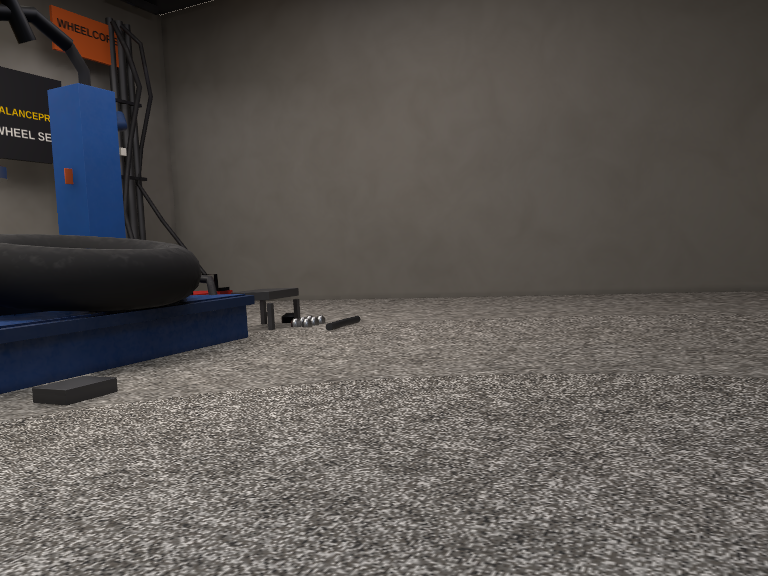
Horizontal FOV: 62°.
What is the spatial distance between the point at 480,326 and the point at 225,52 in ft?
14.751

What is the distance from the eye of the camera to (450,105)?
5.504 meters

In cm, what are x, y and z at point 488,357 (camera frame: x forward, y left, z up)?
(247.4, -40.1, -26.7)

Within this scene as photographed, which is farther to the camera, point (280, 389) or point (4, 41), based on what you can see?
point (4, 41)

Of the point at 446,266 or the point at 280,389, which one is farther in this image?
the point at 446,266

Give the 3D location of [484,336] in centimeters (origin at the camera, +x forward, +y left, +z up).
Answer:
(306.0, -47.7, -23.0)

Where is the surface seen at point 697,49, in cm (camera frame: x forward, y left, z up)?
(467.1, -227.2, 172.8)

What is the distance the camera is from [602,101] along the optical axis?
4.976 metres

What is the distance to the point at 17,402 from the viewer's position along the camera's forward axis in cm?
210.9

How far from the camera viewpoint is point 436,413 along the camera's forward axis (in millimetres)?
1673

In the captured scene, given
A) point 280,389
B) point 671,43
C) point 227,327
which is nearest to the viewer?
point 280,389

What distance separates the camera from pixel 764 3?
14.676 feet

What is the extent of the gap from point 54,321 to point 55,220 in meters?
3.622

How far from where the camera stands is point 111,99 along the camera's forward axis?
12.707ft

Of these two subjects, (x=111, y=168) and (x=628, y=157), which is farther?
(x=628, y=157)

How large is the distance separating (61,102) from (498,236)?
334.9 cm

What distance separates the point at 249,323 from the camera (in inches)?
169.26

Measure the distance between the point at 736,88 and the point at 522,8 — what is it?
1729 mm

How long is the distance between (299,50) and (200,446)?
5319 millimetres

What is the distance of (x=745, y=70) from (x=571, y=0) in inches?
54.37

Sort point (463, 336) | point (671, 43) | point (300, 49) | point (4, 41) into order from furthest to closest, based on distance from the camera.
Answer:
point (300, 49), point (4, 41), point (671, 43), point (463, 336)

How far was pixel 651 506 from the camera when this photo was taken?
1021mm

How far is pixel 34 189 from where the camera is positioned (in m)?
5.451
